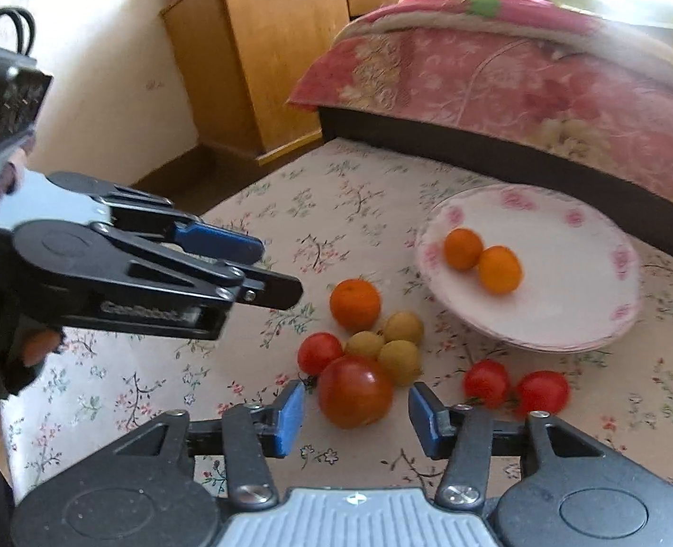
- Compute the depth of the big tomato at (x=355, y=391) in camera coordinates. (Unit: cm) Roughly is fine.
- approx. 12 cm
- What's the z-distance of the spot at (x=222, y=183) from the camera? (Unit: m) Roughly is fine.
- approx. 1.09 m
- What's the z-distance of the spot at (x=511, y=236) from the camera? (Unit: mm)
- approx. 277 mm
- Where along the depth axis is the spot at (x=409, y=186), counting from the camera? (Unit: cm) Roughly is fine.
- approx. 37 cm
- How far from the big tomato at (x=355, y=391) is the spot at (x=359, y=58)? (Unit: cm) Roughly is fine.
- approx. 45 cm
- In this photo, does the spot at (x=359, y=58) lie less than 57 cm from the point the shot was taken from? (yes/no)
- yes
